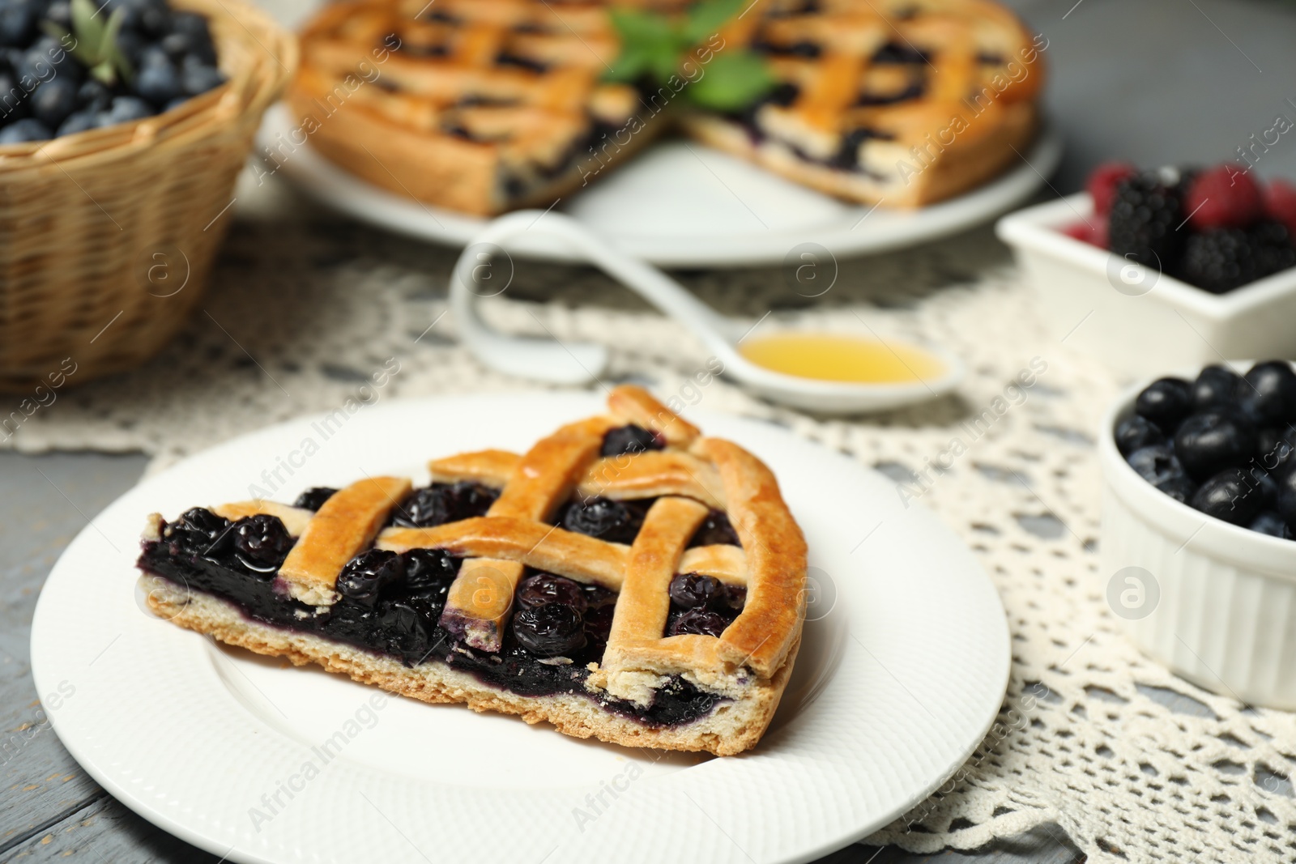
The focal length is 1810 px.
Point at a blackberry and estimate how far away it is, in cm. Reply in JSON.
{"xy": [1147, 220], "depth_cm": 48.8}
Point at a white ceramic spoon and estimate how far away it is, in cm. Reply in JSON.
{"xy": [660, 295], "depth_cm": 51.6}
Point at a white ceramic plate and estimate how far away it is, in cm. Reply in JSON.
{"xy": [679, 209], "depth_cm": 58.6}
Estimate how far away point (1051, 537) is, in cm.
44.6
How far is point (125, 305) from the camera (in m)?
0.483
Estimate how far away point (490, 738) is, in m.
0.376
